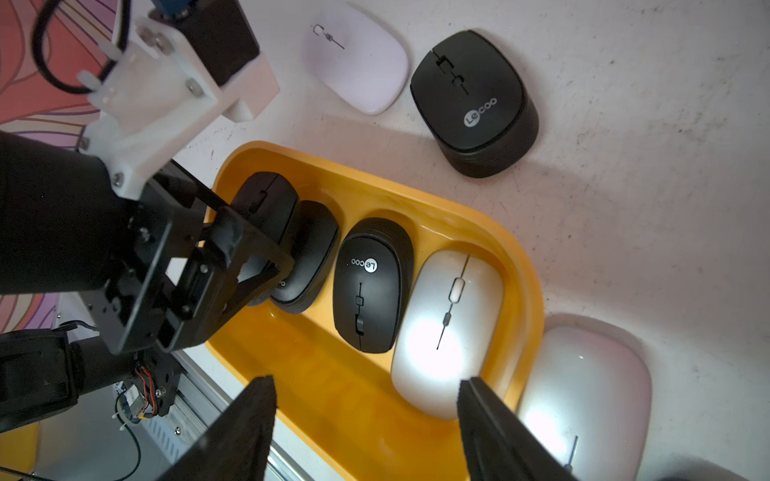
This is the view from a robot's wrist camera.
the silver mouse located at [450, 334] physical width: 5.6 cm
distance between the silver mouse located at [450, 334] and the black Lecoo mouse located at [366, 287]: 6.5 cm
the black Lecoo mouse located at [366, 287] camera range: 20.0 cm
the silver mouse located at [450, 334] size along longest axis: 10.8 cm
